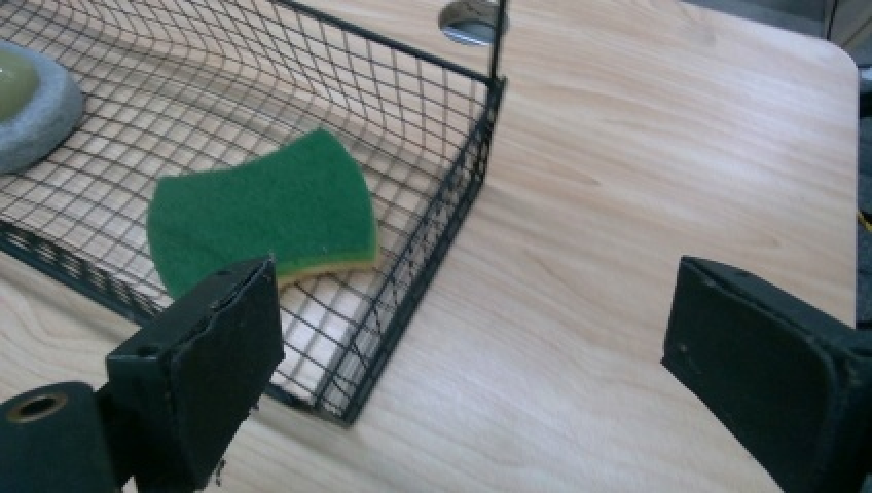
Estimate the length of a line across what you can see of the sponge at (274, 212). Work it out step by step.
True size ≈ 10.4 cm
Edges: (149, 238), (369, 193)
Size in pixels = sqrt((369 - 149)^2 + (238 - 193)^2) = 225 px
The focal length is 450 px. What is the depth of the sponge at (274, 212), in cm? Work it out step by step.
Distance = focal length * true size / size in pixels = 450 * 10.4 / 225 = 20.8 cm
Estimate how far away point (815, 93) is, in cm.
28.2
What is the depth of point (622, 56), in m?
0.294
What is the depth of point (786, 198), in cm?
24.6
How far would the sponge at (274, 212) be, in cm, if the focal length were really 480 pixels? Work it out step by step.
Distance = focal length * true size / size in pixels = 480 * 10.4 / 225 = 22.2 cm
